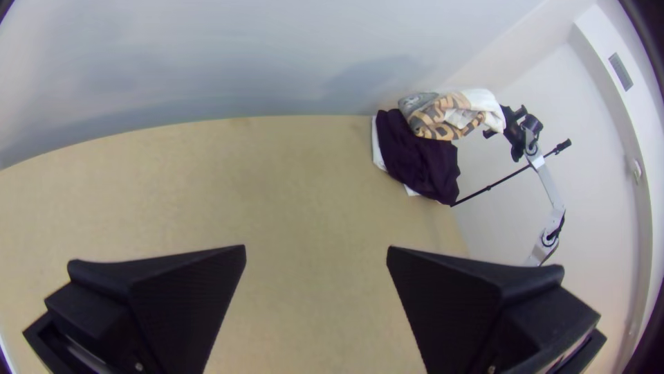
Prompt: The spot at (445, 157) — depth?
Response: 596 millimetres

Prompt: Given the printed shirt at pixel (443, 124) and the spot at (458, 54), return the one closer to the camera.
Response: the printed shirt at pixel (443, 124)

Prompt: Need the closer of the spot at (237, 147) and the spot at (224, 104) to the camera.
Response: the spot at (237, 147)

